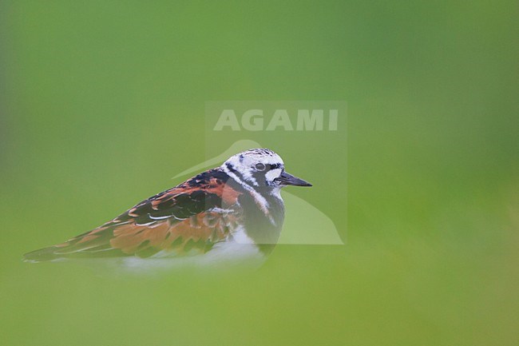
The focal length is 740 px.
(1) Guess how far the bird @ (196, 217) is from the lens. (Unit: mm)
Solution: 520 millimetres
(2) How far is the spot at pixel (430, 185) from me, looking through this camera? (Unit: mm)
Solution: 551 millimetres
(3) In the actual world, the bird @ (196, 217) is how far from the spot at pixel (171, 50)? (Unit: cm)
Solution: 13.0 centimetres
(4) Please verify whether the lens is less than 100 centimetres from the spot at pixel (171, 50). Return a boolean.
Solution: true
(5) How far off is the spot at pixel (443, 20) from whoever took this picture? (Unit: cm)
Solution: 56.0 centimetres
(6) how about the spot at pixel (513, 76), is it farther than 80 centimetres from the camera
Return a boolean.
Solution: false
